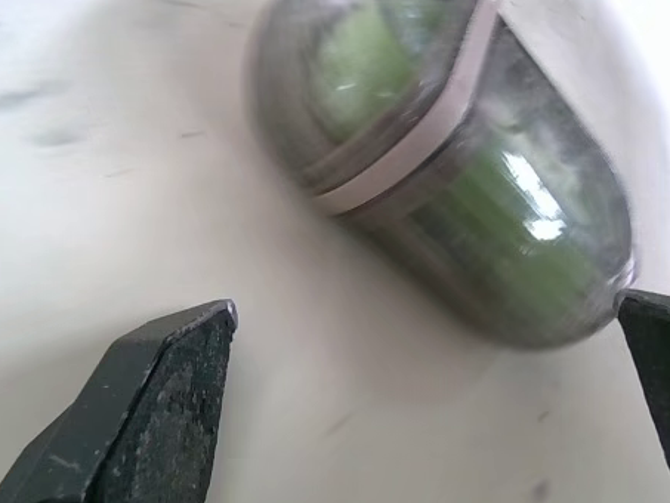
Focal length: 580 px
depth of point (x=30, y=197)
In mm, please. ~97 millimeters
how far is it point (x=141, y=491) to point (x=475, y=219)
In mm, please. ~74 millimeters
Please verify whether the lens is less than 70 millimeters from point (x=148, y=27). No
